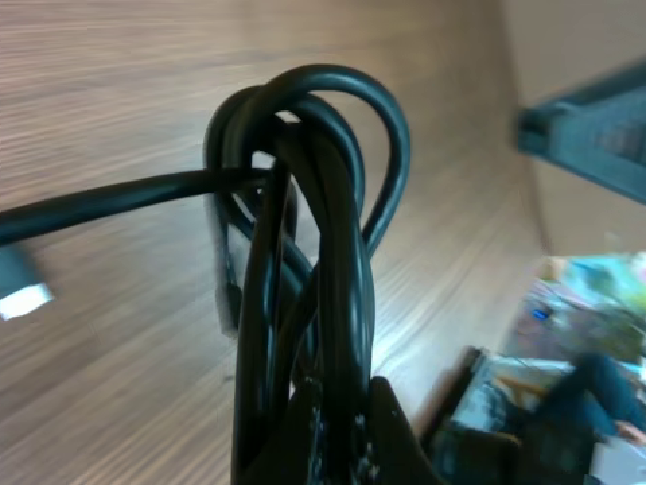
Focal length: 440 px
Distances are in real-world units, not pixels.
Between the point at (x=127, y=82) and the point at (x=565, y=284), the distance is 256.8 centimetres.
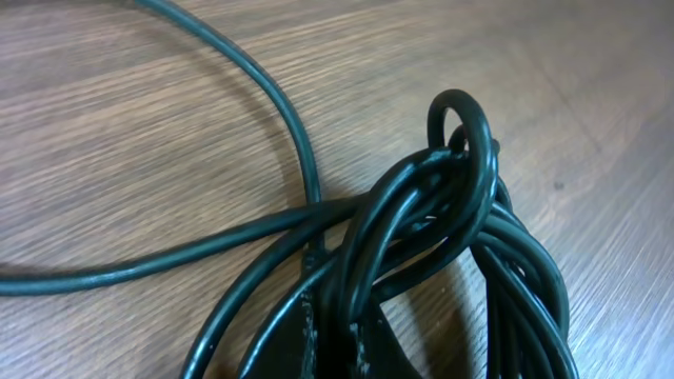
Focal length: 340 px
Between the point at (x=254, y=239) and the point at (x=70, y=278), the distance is 5.2 centimetres.
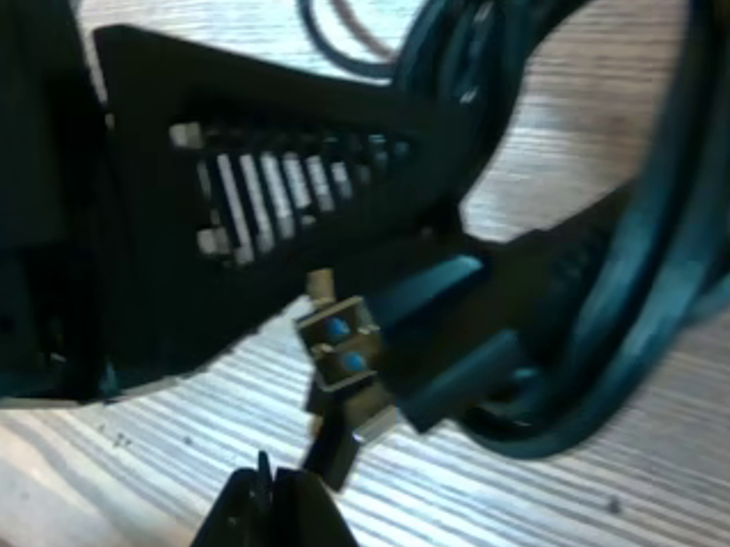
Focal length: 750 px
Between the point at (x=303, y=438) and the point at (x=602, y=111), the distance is 18.8 centimetres.
